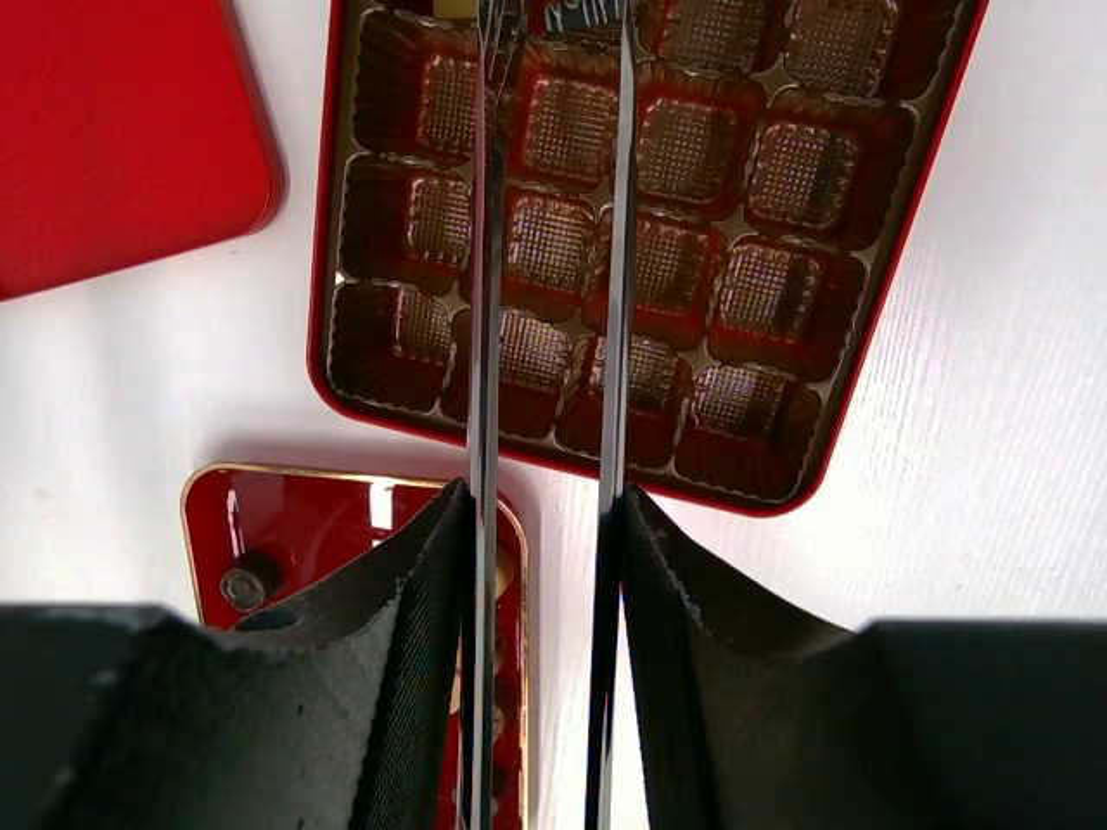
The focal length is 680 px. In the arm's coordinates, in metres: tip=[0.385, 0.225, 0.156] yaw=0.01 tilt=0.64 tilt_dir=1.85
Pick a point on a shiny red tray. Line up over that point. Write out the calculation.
Shiny red tray: at (267, 528)
Where the gripper would land: (612, 374)
Gap right in the image ≈ -0.167 m
Gap up in the image ≈ -0.085 m
Image right, in the arm's axes = (cos(yaw), sin(yaw)) = (cos(0.01), sin(0.01)) = (1.000, 0.010)
Image up, in the arm's axes = (-sin(yaw), cos(yaw)) = (-0.010, 1.000)
Move = gap right * image right + gap up * image up = -0.167 * (1.000, 0.010) + (-0.085) * (-0.010, 1.000) = (-0.166, -0.087) m
New position = tip + move = (0.385, 0.225) + (-0.166, -0.087) = (0.219, 0.138) m
Distance to move = sqrt((-0.166)^2 + (-0.087)^2) = 0.187 m
Lined up before moving (within 0.02 m)? 0.187 >= 0.02, so no
